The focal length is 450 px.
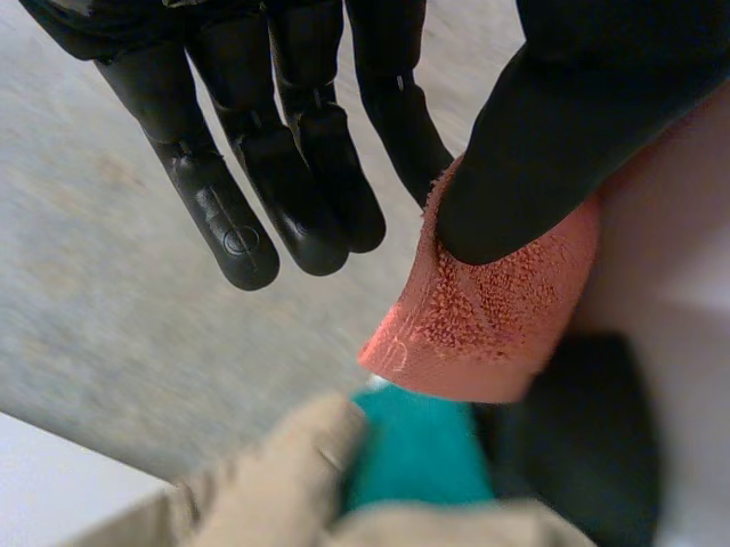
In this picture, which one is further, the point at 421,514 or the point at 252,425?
the point at 252,425

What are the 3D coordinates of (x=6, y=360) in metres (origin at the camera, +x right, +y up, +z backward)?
(-0.437, -0.101, -0.540)

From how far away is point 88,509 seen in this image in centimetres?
47.4

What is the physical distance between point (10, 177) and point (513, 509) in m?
0.631

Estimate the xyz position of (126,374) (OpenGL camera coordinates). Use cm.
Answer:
(-30.3, -12.2, -56.1)

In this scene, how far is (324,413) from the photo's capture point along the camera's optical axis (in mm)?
269

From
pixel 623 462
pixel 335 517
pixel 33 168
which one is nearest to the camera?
pixel 623 462

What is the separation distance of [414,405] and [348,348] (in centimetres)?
32.6

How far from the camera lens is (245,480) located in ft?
0.888

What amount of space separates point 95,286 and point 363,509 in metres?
0.481

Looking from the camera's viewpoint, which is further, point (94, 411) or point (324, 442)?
point (94, 411)

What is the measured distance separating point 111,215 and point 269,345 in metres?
0.251

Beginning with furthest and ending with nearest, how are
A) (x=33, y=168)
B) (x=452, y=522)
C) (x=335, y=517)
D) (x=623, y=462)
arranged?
1. (x=33, y=168)
2. (x=335, y=517)
3. (x=623, y=462)
4. (x=452, y=522)

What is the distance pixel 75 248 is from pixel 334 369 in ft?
1.159

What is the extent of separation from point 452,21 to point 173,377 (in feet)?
1.916

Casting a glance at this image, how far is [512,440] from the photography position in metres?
0.200

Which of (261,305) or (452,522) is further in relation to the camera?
(261,305)

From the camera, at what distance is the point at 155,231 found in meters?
0.550

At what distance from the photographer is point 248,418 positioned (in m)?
0.588

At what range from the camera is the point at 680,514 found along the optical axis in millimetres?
158

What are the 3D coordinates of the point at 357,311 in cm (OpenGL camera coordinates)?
(-1.1, -4.5, -59.5)

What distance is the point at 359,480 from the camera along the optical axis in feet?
0.781

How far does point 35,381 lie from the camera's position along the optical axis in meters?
0.546
